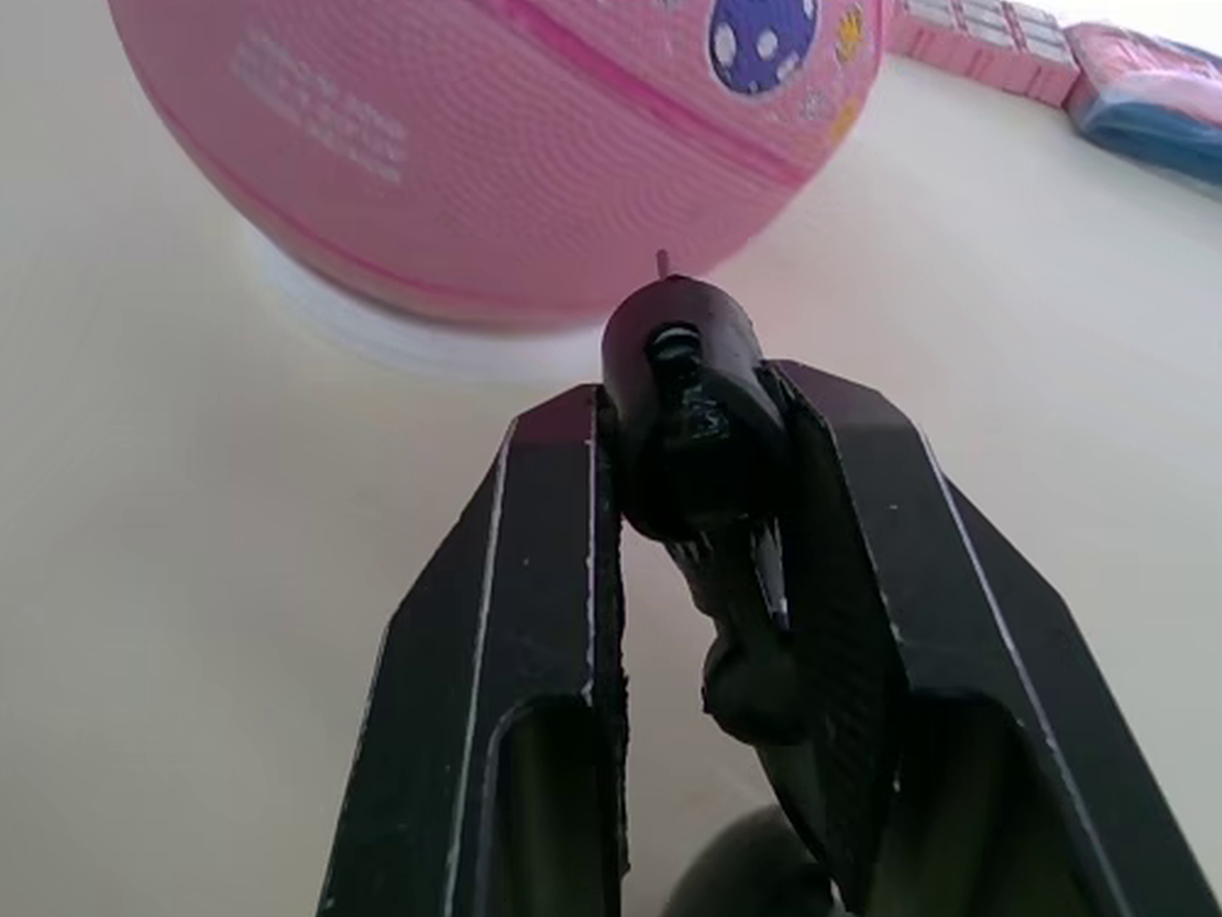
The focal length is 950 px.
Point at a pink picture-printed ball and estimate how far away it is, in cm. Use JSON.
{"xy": [502, 35], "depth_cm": 14.9}
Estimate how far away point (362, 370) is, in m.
0.23
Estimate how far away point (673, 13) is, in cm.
15.6
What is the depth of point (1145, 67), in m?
0.50
